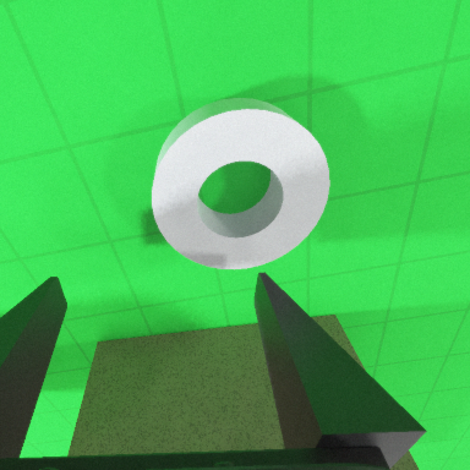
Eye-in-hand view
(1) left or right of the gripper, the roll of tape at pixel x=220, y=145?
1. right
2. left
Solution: 1
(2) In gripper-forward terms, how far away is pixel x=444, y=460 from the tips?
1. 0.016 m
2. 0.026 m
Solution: 2
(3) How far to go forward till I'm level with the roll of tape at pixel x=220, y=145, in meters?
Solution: 0.013 m
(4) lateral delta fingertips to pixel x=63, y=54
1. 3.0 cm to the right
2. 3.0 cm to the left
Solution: 2
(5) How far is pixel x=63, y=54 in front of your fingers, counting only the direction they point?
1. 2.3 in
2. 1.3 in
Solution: 2
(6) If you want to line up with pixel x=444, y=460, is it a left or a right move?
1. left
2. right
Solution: 2
